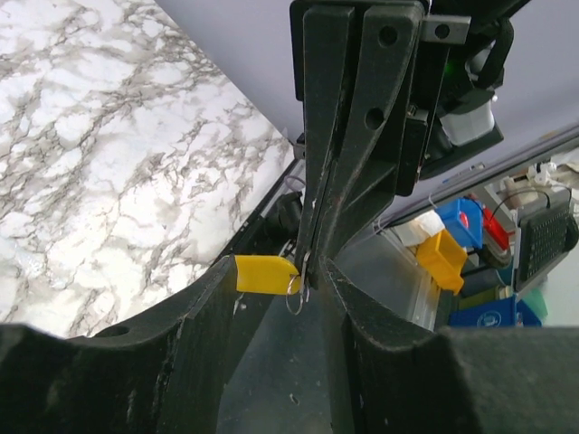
> Which is farther away in this picture, the point at (58, 392) or the point at (450, 218)?
The point at (450, 218).
> At what distance from the camera does the point at (68, 258) appear? Roughly is fine. Say it as you would aloud.
Fifty-two centimetres.
> Determine whether the point at (238, 356) or the point at (135, 14) is closer to the camera.
The point at (238, 356).
> What's the range from the camera to the point at (532, 163)? Roughly is fine. Say it as you would aloud.
Seventy-two centimetres.
